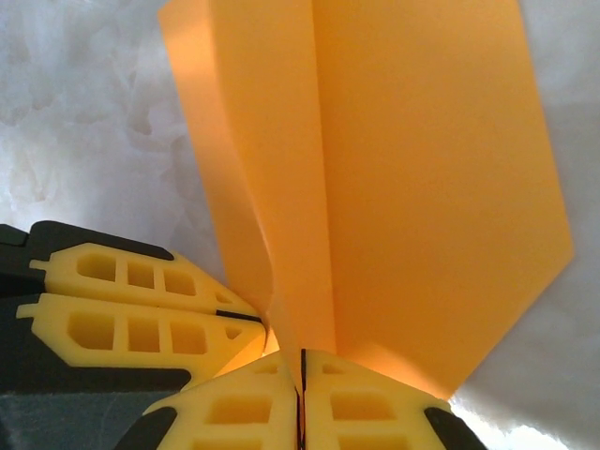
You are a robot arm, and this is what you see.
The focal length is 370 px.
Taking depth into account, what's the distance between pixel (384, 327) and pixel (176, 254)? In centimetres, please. 7.2 centimetres
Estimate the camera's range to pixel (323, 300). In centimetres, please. 11.0 centimetres
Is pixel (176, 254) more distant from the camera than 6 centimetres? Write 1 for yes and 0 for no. 1
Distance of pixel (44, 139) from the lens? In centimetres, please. 17.8 centimetres
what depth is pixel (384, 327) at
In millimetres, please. 103 millimetres
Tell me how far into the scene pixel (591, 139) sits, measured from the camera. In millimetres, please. 76 millimetres
